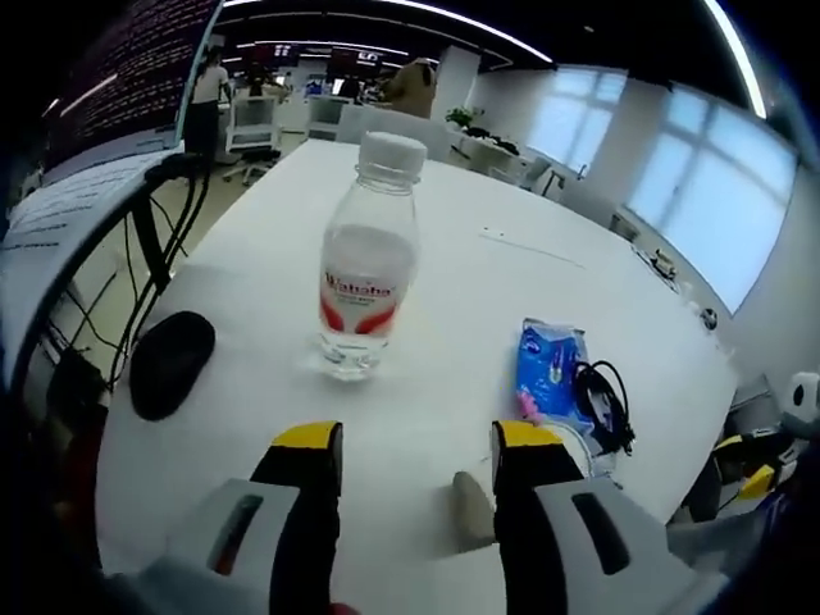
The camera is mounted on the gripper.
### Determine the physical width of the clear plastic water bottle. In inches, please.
2.0 inches.

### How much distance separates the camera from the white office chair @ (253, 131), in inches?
68.9 inches.

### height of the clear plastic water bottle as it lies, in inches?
6.7 inches.

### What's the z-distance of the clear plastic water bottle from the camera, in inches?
5.1 inches.

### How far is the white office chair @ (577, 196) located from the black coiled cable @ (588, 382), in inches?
64.7 inches.

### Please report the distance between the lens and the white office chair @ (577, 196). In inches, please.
56.3 inches.

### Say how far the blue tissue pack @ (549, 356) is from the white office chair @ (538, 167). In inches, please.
104.5 inches.

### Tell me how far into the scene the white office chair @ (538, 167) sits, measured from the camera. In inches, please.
88.1 inches.

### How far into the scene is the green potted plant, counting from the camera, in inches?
118.1 inches.

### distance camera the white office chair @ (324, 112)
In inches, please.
78.9 inches.

